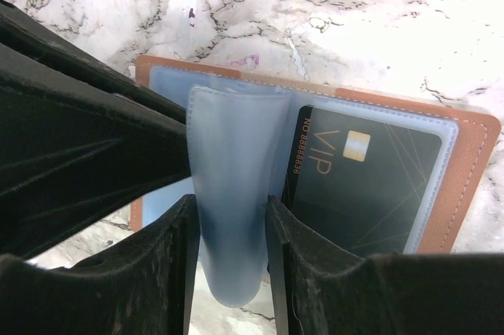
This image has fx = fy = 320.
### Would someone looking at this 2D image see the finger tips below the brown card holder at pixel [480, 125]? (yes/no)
Yes

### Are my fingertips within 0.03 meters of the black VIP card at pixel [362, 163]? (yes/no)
No

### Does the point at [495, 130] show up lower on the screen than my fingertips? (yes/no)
No

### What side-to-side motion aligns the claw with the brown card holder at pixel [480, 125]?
Right by 9.3 centimeters

